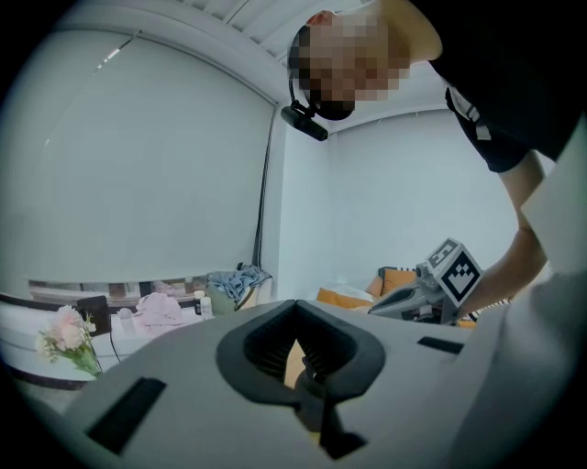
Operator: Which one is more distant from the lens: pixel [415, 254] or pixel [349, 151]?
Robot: Pixel [349, 151].
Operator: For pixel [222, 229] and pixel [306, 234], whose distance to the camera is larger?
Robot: Pixel [306, 234].
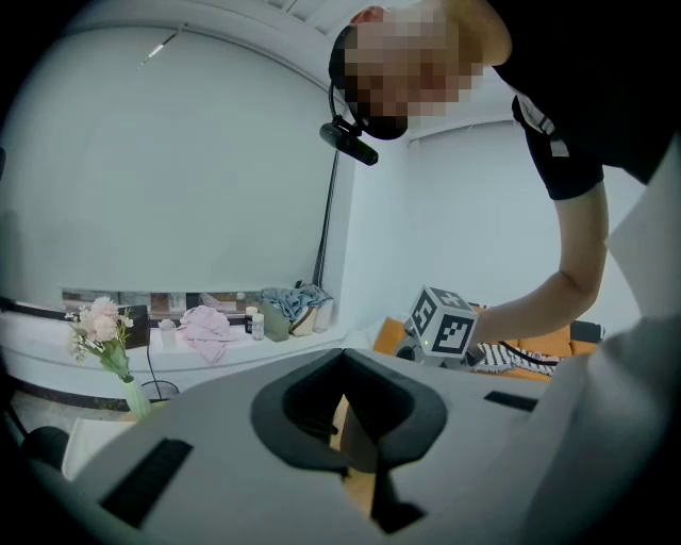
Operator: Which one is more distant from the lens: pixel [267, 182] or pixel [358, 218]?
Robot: Pixel [358, 218].
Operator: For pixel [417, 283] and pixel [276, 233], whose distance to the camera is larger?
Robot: Pixel [417, 283].
